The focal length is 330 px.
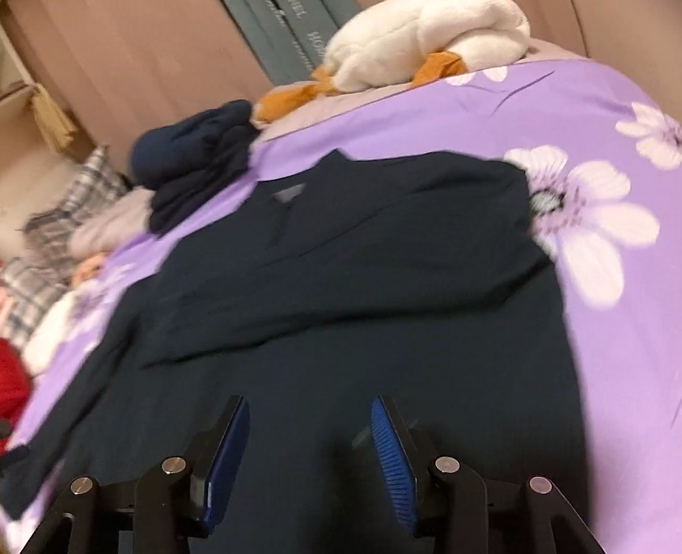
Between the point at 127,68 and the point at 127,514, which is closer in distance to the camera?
the point at 127,514

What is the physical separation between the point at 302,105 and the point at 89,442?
86.3 cm

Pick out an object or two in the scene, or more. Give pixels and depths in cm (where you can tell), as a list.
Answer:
- large dark navy garment (368, 275): 22.5 cm
- purple flowered bedspread (633, 328)

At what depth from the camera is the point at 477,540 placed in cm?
4.5

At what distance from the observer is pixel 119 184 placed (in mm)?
1145

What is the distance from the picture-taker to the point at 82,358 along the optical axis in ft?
1.387

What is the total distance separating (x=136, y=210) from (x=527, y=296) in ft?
3.088

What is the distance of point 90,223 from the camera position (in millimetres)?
840

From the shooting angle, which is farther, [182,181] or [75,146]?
[75,146]

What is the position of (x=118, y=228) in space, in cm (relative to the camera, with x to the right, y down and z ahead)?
(-63.1, -16.1, 77.2)

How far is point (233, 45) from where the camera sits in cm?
102.1

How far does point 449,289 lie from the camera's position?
182mm

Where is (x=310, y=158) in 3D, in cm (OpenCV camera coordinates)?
(-5.2, -21.4, 55.6)

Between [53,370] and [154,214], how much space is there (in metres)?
0.421

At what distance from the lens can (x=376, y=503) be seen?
0.123m

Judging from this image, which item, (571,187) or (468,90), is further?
(468,90)

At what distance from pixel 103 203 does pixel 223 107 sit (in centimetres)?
85.3

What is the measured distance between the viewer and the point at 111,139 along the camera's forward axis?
1265 mm
